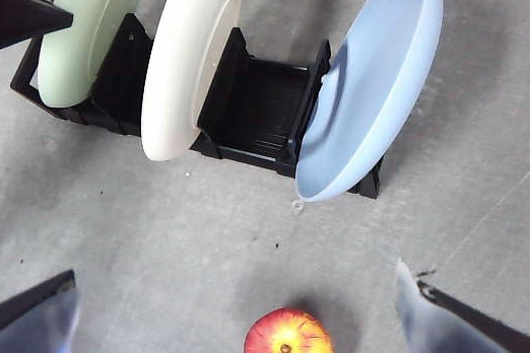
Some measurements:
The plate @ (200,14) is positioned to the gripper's left.
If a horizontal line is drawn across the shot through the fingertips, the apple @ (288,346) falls below it.
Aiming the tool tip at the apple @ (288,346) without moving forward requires 0.04 meters to the right and 0.17 meters down.
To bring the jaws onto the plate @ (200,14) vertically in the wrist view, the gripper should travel 0.07 meters up.
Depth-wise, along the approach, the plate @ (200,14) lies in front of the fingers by 0.24 meters.
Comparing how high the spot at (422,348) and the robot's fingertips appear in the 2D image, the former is lower.
